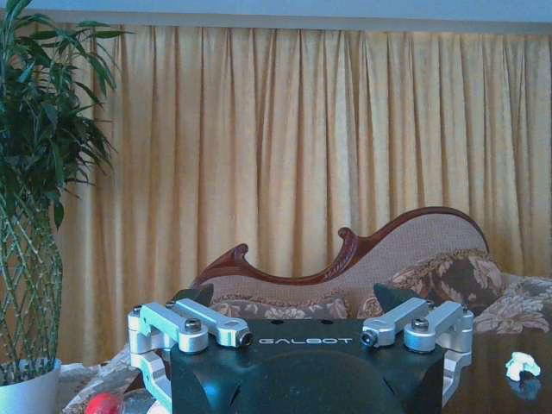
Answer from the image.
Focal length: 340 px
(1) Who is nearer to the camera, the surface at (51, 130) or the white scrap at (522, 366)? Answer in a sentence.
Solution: Between the white scrap at (522, 366) and the surface at (51, 130), the nearer to the camera turns out to be the white scrap at (522, 366).
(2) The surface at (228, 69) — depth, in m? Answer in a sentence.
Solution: Along the camera's viewing axis, the surface at (228, 69) is 2.335 m out.
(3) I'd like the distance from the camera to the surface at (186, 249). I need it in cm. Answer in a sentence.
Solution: From where the picture was taken, the surface at (186, 249) is about 229.6 cm away.
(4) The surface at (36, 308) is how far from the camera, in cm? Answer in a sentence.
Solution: Relative to the camera, the surface at (36, 308) sits at a depth of 164.9 cm.
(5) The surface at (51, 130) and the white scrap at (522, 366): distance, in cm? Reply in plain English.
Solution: Straight-line distance, the surface at (51, 130) to the white scrap at (522, 366): 184.4 cm.
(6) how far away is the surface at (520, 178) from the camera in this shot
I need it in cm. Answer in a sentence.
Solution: The range from the camera to the surface at (520, 178) is 248.9 cm.
